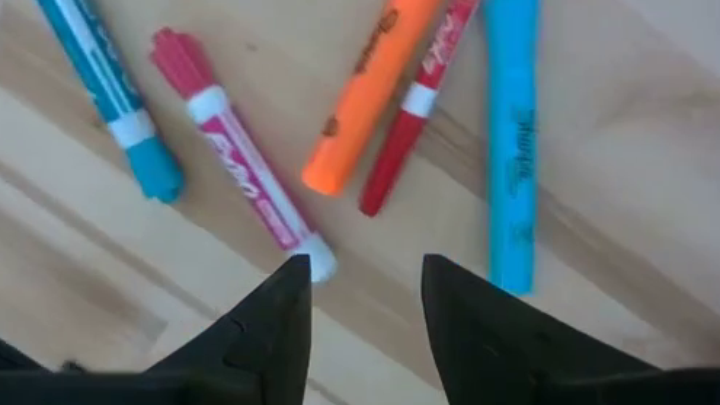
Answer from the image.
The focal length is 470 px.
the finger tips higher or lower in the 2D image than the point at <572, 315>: higher
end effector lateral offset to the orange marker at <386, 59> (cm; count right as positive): +1.2
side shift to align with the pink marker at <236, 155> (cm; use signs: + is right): -4.5
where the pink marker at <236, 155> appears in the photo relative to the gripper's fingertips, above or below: above
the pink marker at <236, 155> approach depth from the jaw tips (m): 0.087
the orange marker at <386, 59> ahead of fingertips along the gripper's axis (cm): 7.9
